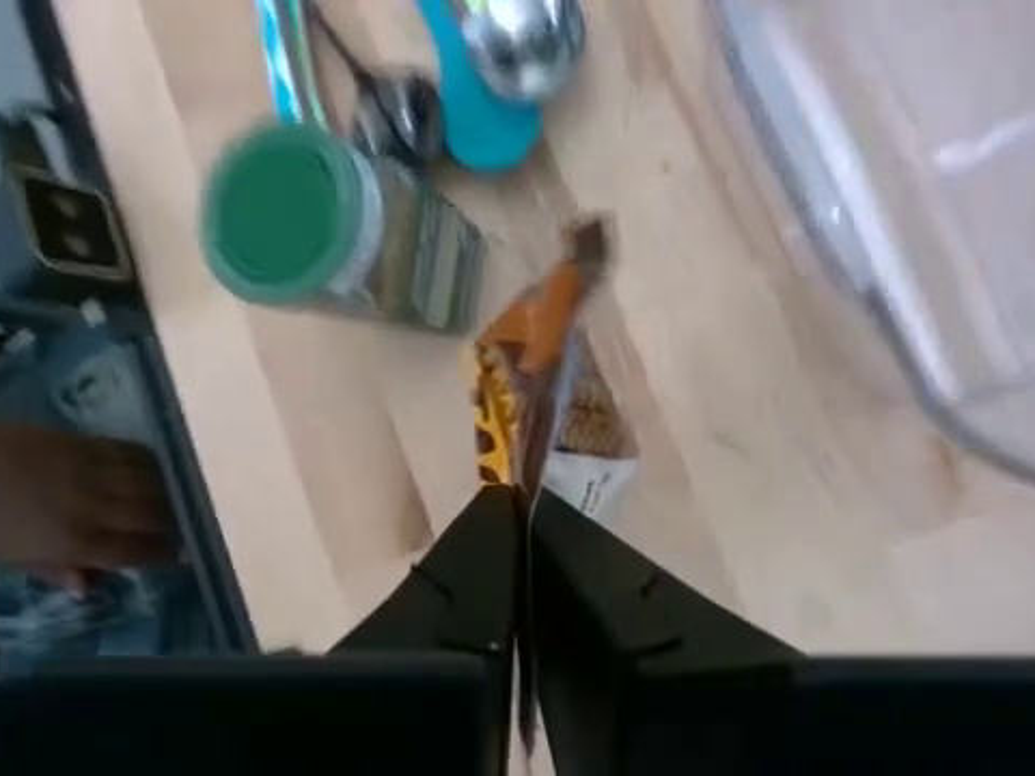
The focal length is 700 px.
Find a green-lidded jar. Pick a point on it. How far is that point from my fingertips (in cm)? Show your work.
Where the fingertips would meet: at (512, 509), depth ≈ 10.9 cm
Green-lidded jar: at (333, 233), depth ≈ 15.9 cm
Forward = object depth − fingertip depth = 15.9 − 10.9 = 5.0 cm
Right of the fingertips ≈ -3.6 cm
Down from the fingertips ≈ -5.4 cm
Straight-line distance = √(forward² + right² + down²) = √(5.0² + (-3.6)² + (-5.4)²) = 8.2 cm
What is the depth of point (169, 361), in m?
0.306
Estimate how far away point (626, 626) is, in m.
0.062
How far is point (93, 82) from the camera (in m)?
0.326
